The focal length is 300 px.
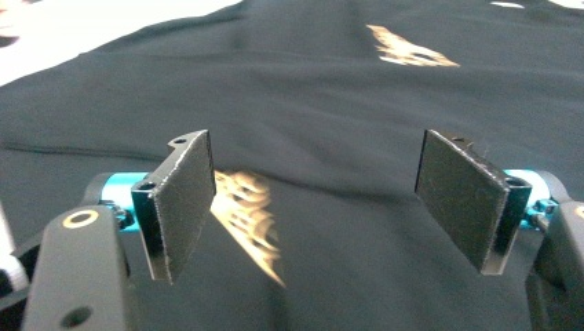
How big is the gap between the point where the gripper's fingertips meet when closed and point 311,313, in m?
0.067

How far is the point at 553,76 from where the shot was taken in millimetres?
240

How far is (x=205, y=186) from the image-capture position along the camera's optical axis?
0.340 feet

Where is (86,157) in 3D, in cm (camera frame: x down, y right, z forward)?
(-0.5, -14.5, 21.0)

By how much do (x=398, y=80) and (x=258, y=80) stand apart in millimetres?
117

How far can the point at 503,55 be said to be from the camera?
0.263 m

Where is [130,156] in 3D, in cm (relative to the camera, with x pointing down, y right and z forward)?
(-0.6, -11.3, 20.8)

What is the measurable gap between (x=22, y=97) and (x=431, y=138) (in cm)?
32.2

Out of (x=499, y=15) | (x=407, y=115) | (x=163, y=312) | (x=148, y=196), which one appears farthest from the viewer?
(x=499, y=15)

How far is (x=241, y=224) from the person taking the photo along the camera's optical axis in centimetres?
17.0

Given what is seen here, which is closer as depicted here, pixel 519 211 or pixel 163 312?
pixel 519 211

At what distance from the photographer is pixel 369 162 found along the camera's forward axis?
0.191 metres

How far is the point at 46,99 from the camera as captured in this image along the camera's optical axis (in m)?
0.252

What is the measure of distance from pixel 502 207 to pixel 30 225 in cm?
23.2

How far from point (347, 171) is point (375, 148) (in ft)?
0.090

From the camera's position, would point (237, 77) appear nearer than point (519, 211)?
No

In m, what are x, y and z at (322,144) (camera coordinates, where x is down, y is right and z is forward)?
(-0.014, 0.021, 0.204)

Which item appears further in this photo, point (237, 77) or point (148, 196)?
point (237, 77)

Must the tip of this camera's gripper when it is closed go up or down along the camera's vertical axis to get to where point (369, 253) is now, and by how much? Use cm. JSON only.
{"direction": "down", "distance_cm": 3.9}

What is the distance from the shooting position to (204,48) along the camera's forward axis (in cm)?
29.9

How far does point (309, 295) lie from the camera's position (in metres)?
0.143

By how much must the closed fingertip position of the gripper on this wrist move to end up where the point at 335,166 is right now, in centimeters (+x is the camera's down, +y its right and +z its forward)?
(-0.6, 1.9, 7.9)

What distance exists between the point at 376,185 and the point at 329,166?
3.1cm

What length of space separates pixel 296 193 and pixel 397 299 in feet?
0.252

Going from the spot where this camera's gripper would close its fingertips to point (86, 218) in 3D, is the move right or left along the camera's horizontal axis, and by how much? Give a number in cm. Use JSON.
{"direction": "left", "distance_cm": 5.6}

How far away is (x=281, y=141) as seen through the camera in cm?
20.9

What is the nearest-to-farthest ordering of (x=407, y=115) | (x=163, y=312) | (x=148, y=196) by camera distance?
(x=148, y=196)
(x=163, y=312)
(x=407, y=115)
